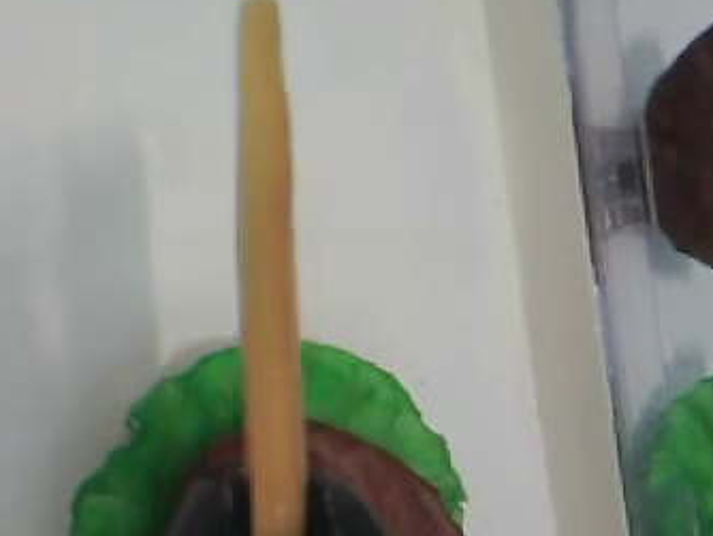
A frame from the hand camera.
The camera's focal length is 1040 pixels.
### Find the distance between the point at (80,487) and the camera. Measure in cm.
Its depth is about 25.0 cm.

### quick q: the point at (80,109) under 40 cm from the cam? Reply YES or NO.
YES

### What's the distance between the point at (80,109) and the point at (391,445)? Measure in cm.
12.5 cm or so.

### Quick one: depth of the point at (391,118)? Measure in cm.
Depth: 32.7 cm.

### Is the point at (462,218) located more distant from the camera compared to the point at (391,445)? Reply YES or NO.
YES

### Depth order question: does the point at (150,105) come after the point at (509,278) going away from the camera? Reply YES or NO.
NO

